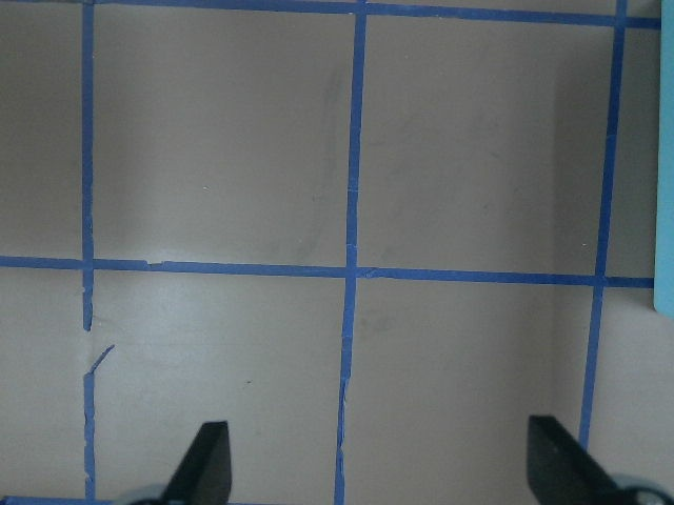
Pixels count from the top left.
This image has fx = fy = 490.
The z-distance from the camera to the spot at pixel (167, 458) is 48 cm.
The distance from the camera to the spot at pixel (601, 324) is 48 cm.
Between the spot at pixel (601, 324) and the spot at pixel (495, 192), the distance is 17 cm.
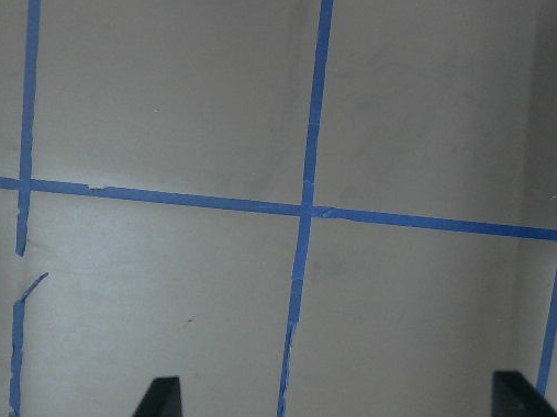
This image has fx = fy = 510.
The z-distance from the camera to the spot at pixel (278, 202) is 45 cm.
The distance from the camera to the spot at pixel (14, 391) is 48 cm.
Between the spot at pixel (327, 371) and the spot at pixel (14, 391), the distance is 29 cm.
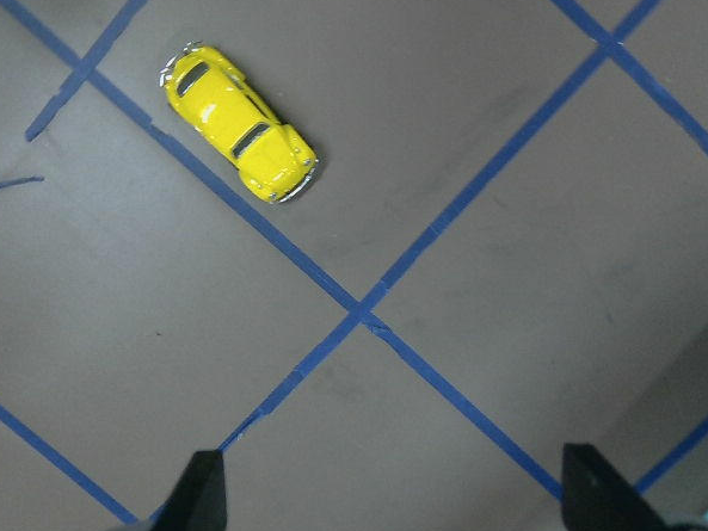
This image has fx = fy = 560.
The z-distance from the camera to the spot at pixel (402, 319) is 39 cm.
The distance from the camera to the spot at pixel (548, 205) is 38 cm.
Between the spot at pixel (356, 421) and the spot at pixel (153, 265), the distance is 18 cm.
